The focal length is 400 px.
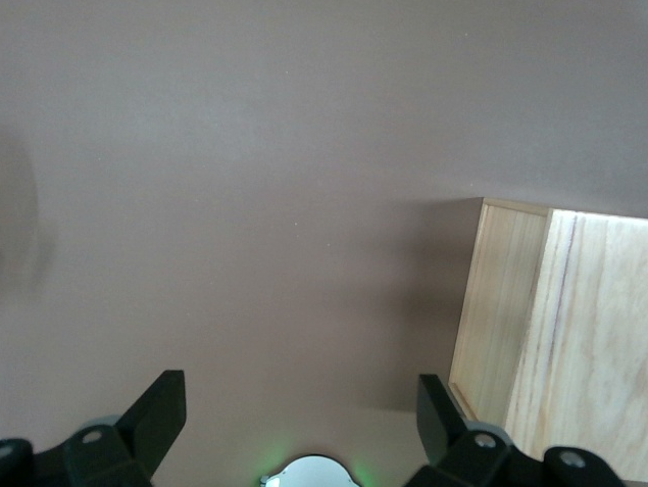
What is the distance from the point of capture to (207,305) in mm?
706

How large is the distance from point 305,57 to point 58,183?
1.530 ft

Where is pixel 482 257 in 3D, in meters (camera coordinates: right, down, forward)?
(0.262, 0.024, 0.652)

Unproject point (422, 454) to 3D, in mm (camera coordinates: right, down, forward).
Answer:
(190, 407, 751)

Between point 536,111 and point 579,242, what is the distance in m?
0.284

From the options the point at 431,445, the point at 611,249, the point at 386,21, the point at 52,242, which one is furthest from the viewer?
the point at 52,242

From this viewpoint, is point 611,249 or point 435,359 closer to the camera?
point 611,249

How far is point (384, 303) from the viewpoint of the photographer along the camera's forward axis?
701mm

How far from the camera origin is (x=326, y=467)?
72.7cm

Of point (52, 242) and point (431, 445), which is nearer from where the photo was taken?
point (431, 445)

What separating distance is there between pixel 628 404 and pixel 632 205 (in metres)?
0.347

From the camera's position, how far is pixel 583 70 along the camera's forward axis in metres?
0.631

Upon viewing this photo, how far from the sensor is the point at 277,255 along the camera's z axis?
68.9cm

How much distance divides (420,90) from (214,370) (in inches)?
23.87

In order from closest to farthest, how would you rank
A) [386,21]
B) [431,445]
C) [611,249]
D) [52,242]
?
[431,445]
[611,249]
[386,21]
[52,242]

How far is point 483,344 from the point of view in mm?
612

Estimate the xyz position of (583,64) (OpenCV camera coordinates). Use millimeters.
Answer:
(416, -287, 629)

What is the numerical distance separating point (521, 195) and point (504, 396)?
33.5 centimetres

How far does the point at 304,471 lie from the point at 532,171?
66.7cm

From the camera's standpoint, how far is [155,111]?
650 millimetres

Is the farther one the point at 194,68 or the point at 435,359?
the point at 435,359

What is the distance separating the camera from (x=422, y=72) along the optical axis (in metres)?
0.634

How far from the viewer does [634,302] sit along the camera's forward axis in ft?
1.556
